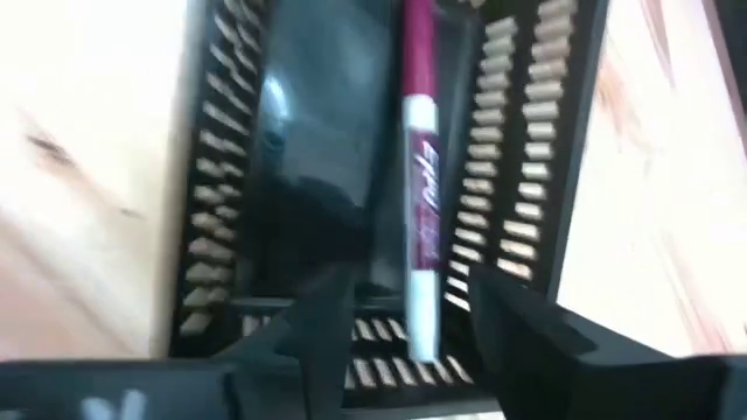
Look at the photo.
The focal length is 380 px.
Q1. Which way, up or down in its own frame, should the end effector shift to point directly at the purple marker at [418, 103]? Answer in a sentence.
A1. In the tool frame, the vertical direction toward the purple marker at [418, 103] is up.

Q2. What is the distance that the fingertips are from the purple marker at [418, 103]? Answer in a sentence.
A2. The distance from the fingertips to the purple marker at [418, 103] is 2.4 in.

